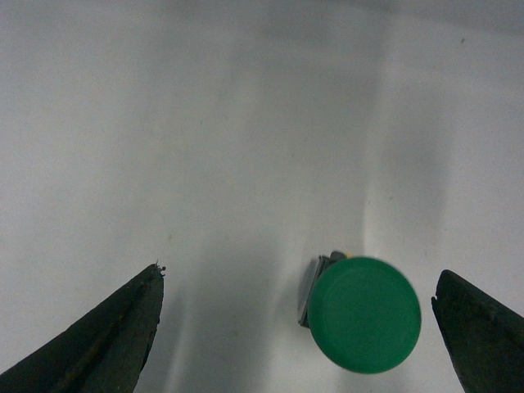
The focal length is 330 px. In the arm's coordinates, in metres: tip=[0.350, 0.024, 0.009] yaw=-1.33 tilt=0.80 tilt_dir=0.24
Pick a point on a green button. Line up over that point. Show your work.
Green button: at (364, 314)
Going straight down, the gripper lands at: (284, 285)
Error right in the picture ≈ 0.023 m
Error up in the picture ≈ -0.012 m
Picture right, in the arm's axes = (cos(yaw), sin(yaw)) = (cos(-1.33), sin(-1.33)) = (0.238, -0.971)
Picture up, in the arm's axes = (-sin(yaw), cos(yaw)) = (0.971, 0.238)
Move = error right · picture right + error up · picture up = 0.023 · (0.238, -0.971) + (-0.012) · (0.971, 0.238) = (-0.006, -0.025) m
New position = tip + move = (0.350, 0.024) + (-0.006, -0.025) = (0.344, -0.001) m
Length of the move = √((-0.006)² + (-0.025)²) = 0.026 m
Lined up already (within 0.02 m)? 0.026 ≥ 0.02, so no
